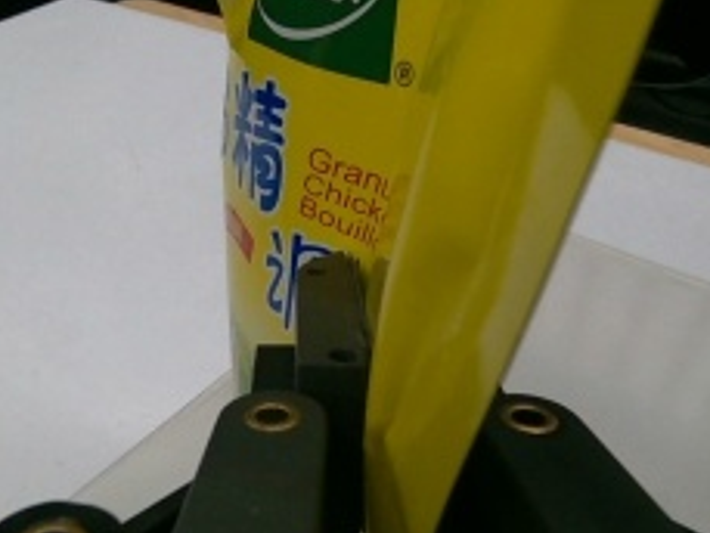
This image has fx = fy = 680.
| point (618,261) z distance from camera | 7.3 inches. |
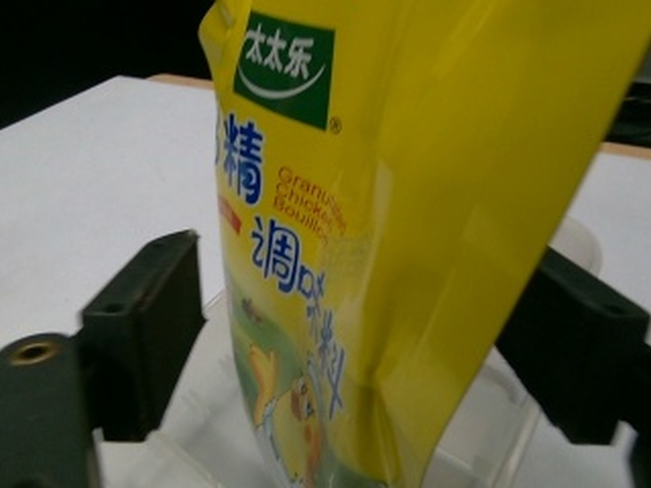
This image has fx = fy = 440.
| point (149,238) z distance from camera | 13.5 inches. |
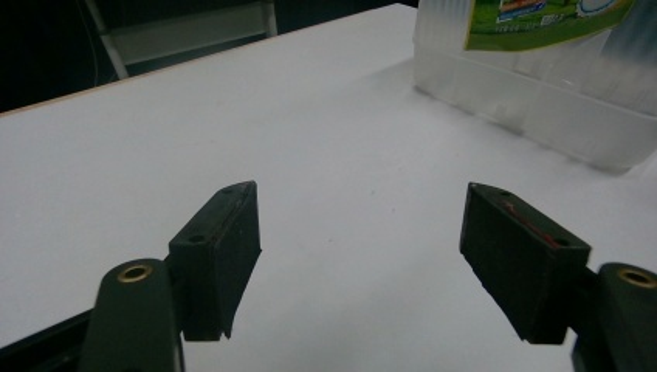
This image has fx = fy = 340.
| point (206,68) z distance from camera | 16.7 inches. |
